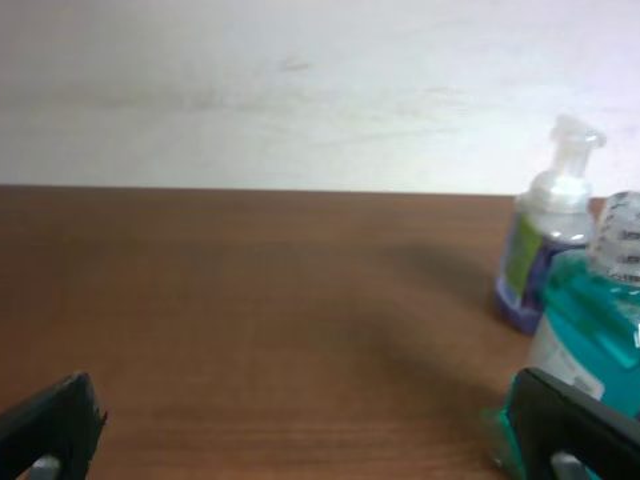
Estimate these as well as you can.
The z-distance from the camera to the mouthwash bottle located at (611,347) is 20.4 cm.
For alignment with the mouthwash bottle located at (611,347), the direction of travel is right.
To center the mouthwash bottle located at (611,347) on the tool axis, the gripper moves 14.4 cm to the right and 6.3 cm down.
